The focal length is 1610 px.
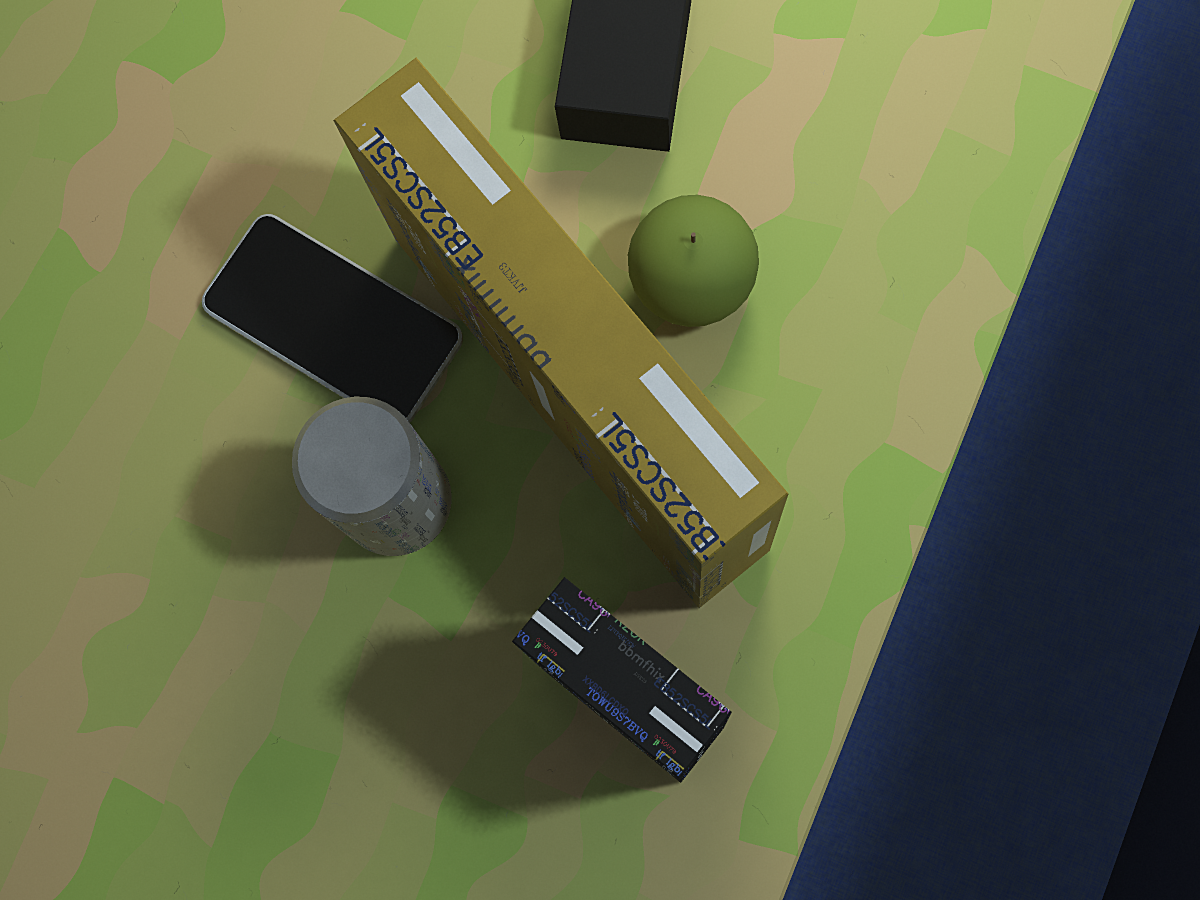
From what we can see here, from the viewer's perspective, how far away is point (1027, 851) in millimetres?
1654

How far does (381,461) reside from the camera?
819 millimetres

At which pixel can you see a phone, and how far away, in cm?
(331, 317), 95.7 cm

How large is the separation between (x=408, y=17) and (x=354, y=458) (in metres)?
0.330

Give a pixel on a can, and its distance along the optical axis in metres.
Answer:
(371, 476), 0.818 metres

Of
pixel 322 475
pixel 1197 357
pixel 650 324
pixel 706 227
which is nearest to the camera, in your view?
pixel 322 475

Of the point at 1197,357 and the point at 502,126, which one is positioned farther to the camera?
the point at 1197,357

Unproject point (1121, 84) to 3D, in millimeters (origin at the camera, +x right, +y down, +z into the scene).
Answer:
(590, -413, 1825)

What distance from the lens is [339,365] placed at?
950 millimetres

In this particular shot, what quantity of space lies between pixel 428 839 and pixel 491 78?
0.456 m

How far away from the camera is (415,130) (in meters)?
0.796

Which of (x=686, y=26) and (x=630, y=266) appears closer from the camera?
(x=630, y=266)

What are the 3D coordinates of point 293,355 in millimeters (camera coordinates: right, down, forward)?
(-181, -56, 953)

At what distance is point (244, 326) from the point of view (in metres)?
0.958

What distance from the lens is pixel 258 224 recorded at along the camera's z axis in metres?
0.972

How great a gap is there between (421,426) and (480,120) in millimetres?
194

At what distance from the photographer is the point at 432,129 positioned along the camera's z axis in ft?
2.611

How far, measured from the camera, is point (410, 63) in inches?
31.65

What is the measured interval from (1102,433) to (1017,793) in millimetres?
396
